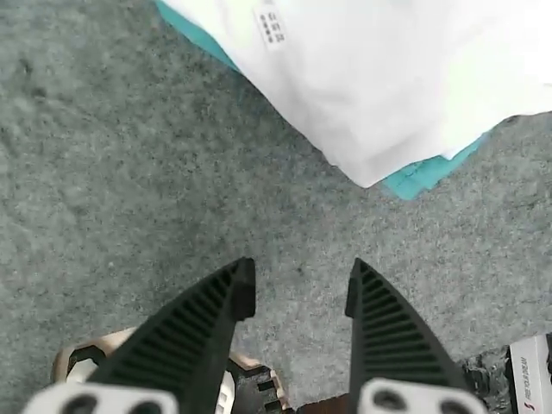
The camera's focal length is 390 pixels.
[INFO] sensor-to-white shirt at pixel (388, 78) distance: 5.4 inches.
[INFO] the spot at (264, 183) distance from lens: 9.0 inches.
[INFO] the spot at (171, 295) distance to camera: 9.4 inches.
